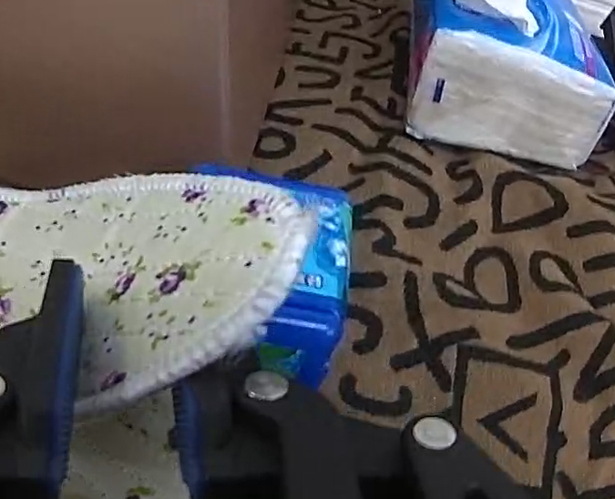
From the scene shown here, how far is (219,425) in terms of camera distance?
0.260 ft

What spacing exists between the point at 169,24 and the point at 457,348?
5.98 inches

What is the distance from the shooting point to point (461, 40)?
22.8cm

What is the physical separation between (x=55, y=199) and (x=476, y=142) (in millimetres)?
201

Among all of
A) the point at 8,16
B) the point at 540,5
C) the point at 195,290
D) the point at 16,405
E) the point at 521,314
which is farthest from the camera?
the point at 540,5

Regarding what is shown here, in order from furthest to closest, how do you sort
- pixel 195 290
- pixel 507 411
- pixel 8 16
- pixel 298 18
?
pixel 298 18
pixel 507 411
pixel 8 16
pixel 195 290

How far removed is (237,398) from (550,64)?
8.38 inches

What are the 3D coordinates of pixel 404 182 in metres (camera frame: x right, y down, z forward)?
(0.046, -0.029, 0.257)

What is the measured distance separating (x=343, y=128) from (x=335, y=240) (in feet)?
0.411

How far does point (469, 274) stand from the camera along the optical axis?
0.229 metres

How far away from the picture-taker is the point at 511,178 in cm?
25.9

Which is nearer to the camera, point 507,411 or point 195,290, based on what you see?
point 195,290

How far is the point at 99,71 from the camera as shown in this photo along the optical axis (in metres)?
0.168

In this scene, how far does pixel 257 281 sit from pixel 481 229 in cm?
17.4

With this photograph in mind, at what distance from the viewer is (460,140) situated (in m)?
0.269

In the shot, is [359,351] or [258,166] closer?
[359,351]

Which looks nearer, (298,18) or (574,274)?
(574,274)

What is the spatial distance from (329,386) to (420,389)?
0.033m

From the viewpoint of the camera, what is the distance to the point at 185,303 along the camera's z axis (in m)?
0.103

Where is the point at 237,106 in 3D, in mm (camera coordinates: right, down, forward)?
(-24, -51, 193)

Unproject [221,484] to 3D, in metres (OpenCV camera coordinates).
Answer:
(-0.009, 0.033, 0.072)

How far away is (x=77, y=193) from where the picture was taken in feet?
0.476

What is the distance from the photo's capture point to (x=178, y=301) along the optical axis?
0.345ft
